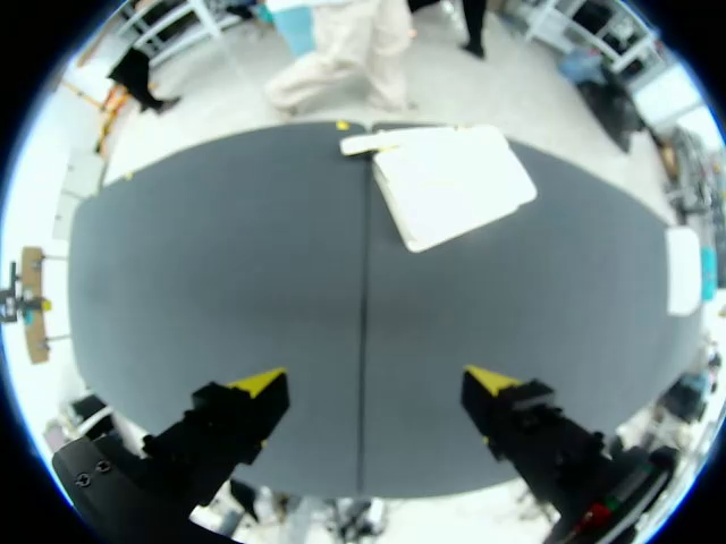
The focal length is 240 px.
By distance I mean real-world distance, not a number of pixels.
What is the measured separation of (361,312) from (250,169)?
28.8cm

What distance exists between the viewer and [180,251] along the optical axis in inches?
12.65

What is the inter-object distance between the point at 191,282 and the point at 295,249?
202mm

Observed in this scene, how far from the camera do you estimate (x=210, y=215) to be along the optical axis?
322 millimetres

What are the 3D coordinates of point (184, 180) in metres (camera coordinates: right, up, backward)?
(-0.357, 0.190, -0.321)

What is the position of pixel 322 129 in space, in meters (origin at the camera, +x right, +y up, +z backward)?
(-0.081, 0.242, -0.324)

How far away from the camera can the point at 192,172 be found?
1.055 feet

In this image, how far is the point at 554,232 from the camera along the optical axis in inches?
12.90

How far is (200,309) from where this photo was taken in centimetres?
32.1

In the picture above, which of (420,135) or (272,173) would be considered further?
(272,173)

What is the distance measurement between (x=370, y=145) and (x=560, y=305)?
15.71 inches

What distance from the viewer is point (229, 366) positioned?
1.052 ft

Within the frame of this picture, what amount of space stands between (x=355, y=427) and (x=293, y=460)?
14.3cm

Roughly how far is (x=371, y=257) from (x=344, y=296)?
0.064m

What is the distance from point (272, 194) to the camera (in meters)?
0.323

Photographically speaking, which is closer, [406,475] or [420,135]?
[420,135]

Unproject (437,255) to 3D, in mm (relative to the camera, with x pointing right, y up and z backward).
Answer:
(88, 36, -325)

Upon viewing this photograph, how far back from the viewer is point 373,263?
324mm

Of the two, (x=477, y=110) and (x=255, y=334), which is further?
(x=477, y=110)

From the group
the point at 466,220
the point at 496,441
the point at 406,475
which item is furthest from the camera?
the point at 406,475

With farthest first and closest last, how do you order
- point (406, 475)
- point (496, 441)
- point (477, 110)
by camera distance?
point (477, 110)
point (406, 475)
point (496, 441)

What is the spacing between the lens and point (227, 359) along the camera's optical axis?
0.321 meters

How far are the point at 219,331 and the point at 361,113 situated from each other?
4.150 ft
